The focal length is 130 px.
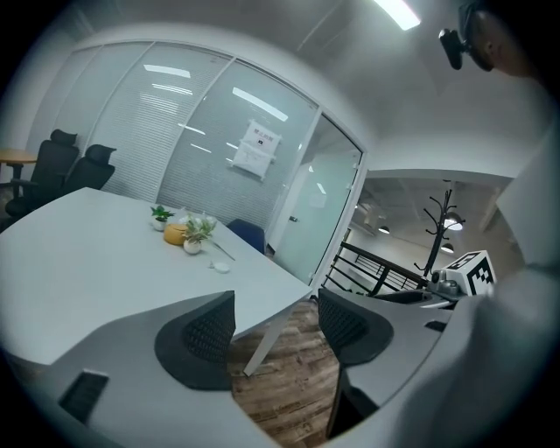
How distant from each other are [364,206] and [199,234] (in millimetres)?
4392

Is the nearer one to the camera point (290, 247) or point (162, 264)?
point (162, 264)

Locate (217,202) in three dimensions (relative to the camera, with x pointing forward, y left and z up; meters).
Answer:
(1.125, 0.561, 0.215)

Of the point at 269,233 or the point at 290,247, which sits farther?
the point at 290,247

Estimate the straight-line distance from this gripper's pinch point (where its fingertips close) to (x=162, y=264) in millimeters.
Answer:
378

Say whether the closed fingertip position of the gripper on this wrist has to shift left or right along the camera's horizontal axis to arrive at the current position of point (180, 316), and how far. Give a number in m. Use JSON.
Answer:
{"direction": "left", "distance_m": 0.056}

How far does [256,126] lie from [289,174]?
0.576 m

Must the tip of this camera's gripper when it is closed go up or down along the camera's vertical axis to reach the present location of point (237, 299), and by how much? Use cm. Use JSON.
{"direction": "down", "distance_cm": 13.6}

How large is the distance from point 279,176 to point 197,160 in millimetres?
786

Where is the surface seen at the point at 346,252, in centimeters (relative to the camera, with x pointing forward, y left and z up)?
(193.4, -106.4, -41.4)

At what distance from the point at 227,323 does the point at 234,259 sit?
1.549 feet

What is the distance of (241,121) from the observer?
1020 mm

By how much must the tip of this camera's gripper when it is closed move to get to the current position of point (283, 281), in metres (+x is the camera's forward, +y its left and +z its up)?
(0.395, -0.010, -0.167)

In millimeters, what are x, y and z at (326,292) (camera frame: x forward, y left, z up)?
(88, -35, -49)

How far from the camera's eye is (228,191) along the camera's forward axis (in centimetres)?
114.3

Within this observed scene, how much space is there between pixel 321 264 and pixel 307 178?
1.523 m

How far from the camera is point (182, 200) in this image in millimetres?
1004

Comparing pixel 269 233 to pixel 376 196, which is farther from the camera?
pixel 376 196

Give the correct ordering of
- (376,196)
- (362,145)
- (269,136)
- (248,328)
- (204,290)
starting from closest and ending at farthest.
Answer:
(248,328) < (204,290) < (269,136) < (362,145) < (376,196)

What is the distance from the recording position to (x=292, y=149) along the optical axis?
1271 millimetres

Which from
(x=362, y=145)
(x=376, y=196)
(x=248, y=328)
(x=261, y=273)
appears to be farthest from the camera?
(x=376, y=196)

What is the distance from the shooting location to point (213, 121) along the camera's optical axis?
93.0 cm

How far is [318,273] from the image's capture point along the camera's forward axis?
5.881 ft

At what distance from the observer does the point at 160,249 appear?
1.113 feet

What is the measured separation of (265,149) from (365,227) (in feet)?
12.265

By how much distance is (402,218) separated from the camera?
9.366ft

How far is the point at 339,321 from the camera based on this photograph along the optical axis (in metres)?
0.061
